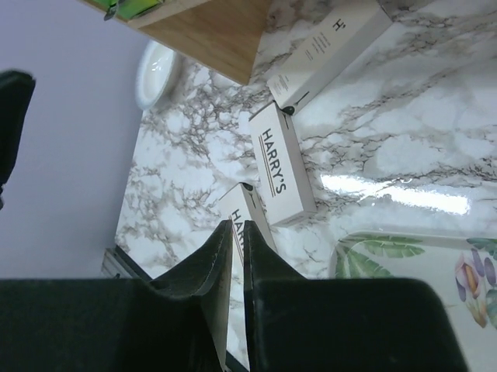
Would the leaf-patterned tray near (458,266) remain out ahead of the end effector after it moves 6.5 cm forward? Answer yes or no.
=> No.
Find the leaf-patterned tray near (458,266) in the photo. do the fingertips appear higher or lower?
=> Higher.
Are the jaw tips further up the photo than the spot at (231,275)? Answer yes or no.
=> Yes.
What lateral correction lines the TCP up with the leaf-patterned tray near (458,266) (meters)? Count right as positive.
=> 0.193
